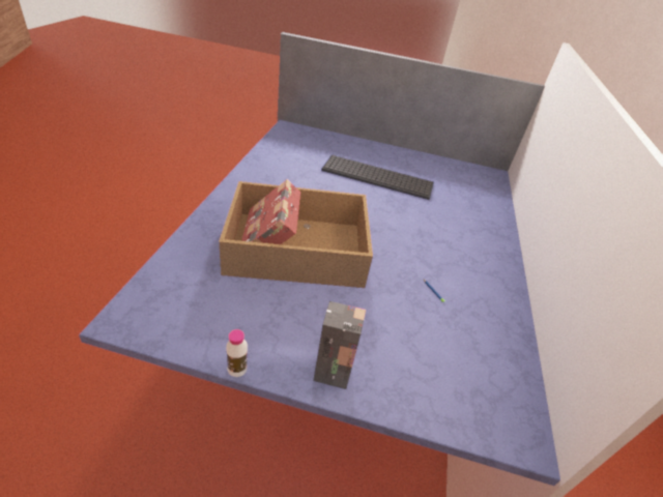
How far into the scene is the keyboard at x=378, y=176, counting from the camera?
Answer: 65.0 in
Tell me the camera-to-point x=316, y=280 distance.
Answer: 45.8 in
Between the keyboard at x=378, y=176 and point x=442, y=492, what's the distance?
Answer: 47.5 in
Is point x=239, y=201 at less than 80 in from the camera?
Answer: yep
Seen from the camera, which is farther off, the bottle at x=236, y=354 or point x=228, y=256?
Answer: point x=228, y=256
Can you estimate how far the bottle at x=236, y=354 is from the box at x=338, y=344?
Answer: 8.4 in
